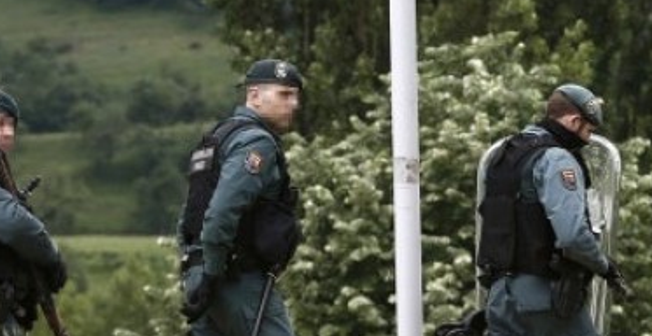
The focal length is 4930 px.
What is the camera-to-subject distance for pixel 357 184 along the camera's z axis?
42.4 meters

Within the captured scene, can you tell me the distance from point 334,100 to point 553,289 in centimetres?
5482

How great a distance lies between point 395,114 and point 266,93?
1.19 meters

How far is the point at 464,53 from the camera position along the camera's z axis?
4802 centimetres

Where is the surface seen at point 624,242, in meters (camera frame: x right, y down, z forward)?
(2.76, 0.69, 45.51)

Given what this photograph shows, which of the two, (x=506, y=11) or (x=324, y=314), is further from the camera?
(x=506, y=11)

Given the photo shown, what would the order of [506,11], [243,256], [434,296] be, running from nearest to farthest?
[243,256], [434,296], [506,11]

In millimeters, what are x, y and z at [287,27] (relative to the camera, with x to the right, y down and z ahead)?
(-619, -2265, 79323)

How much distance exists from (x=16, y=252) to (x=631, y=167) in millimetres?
28983

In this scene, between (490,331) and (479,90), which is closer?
(490,331)

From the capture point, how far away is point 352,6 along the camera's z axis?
78125 millimetres

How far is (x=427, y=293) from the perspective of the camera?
4127 cm

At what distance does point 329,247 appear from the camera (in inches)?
1646

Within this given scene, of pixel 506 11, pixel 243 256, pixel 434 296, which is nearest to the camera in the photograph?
pixel 243 256

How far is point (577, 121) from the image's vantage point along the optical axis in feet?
63.0

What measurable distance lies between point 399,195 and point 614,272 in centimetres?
109

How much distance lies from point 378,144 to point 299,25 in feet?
110

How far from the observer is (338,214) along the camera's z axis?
4275 cm

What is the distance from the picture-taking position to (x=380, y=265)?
42154 mm

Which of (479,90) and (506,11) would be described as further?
(506,11)

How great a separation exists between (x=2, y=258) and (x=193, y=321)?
989mm

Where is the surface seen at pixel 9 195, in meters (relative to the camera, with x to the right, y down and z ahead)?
(-1.15, 0.10, 17.97)

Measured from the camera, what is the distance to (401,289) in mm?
19498
